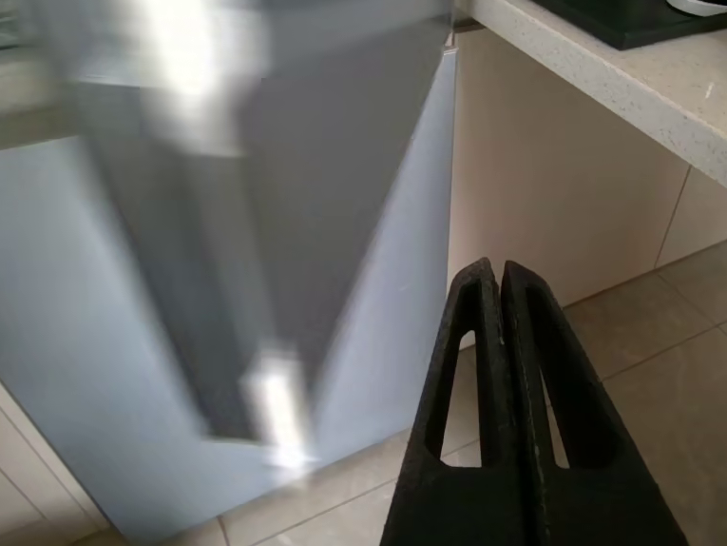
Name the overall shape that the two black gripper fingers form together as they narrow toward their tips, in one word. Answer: Triangle
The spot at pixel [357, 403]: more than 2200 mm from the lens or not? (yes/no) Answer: no
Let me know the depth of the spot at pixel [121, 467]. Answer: It's roughly 964 mm from the lens.
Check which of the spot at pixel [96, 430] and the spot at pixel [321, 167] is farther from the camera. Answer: My answer is the spot at pixel [96, 430].
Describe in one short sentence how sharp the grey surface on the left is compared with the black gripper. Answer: The grey surface is smeared by motion blur, while the black gripper looks fairly sharp.
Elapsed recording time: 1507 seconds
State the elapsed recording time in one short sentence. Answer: The elapsed recording time is 1507 seconds.
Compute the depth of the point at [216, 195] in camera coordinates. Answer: Roughly 746 mm from the viewpoint.
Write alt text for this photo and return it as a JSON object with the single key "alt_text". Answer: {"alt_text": "A black two-fingered gripper beside a blurred shiny grey surface, with a pale speckled countertop and beige tiled floor in view."}
